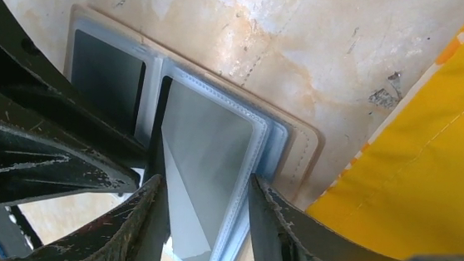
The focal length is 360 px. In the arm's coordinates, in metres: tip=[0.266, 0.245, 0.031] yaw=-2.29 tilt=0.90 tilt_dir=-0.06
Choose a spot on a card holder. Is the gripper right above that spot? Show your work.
Card holder: at (130, 74)
Where the gripper would land: (221, 175)
Offset right in the picture ≈ -0.059 m
Offset up in the picture ≈ 0.041 m
Picture right, in the arm's axes = (cos(yaw), sin(yaw)) = (cos(-2.29), sin(-2.29)) = (-0.659, -0.752)
Picture up, in the arm's axes = (-sin(yaw), cos(yaw)) = (0.752, -0.659)
Move = offset right · picture right + offset up · picture up = -0.059 · (-0.659, -0.752) + 0.041 · (0.752, -0.659) = (0.070, 0.017) m
Target = tip + move = (0.266, 0.245) + (0.070, 0.017) = (0.336, 0.262) m
Distance to move = √(0.070² + 0.017²) = 0.072 m
Lined up (within 0.02 m)? 0.072 ≥ 0.02, so no
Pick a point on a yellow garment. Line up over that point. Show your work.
Yellow garment: at (453, 187)
Where the gripper would land: (221, 175)
Offset right in the picture ≈ 0.084 m
Offset up in the picture ≈ 0.014 m (measured parallel to the ground, though from here the point appears below the landing spot)
Picture right, in the arm's axes = (cos(yaw), sin(yaw)) = (cos(-2.29), sin(-2.29)) = (-0.659, -0.752)
Picture up, in the arm's axes = (-sin(yaw), cos(yaw)) = (0.752, -0.659)
Move = offset right · picture right + offset up · picture up = 0.084 · (-0.659, -0.752) + 0.014 · (0.752, -0.659) = (-0.045, -0.072) m
Target = tip + move = (0.266, 0.245) + (-0.045, -0.072) = (0.221, 0.173) m
Distance to move = √((-0.045)² + (-0.072)²) = 0.085 m
Lined up to begin with (within 0.02 m)? 0.085 ≥ 0.02, so no
